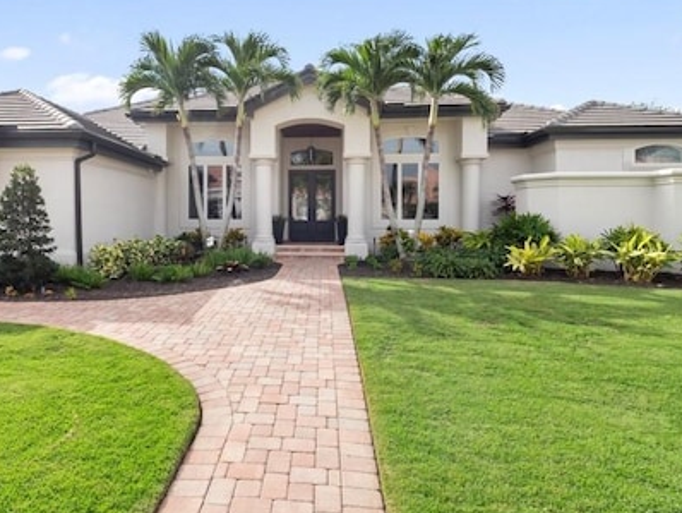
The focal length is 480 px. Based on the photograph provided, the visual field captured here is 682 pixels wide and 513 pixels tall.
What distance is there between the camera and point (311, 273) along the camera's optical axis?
12.9m

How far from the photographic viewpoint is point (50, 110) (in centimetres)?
1217

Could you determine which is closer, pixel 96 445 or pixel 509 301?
pixel 96 445

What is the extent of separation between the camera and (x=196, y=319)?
800 centimetres

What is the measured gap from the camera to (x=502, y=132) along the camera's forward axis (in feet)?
56.7

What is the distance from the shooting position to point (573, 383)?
5553 millimetres

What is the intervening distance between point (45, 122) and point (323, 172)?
9822 mm

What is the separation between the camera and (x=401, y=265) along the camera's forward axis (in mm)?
13513

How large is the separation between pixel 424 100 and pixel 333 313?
32.8ft

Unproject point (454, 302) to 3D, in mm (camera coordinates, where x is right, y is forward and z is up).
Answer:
(2091, 9413, -823)

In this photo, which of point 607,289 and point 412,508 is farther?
point 607,289

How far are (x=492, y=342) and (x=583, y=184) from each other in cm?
880

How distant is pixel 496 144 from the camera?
17.5m

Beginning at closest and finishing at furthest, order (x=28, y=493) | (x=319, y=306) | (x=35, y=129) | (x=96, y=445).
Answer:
(x=28, y=493)
(x=96, y=445)
(x=319, y=306)
(x=35, y=129)

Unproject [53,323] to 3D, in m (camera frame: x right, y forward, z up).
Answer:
(-4.73, 7.52, -1.08)

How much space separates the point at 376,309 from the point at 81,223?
26.9 feet

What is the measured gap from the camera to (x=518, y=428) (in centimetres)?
441

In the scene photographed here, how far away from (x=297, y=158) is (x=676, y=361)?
1429cm

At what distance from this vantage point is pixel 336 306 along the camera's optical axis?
360 inches

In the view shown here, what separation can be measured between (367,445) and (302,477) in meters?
0.72

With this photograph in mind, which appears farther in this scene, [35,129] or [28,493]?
[35,129]

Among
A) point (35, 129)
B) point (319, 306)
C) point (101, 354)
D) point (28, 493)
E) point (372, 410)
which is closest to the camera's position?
point (28, 493)

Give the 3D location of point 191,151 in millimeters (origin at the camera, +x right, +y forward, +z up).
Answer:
(-4635, 14151, 3250)
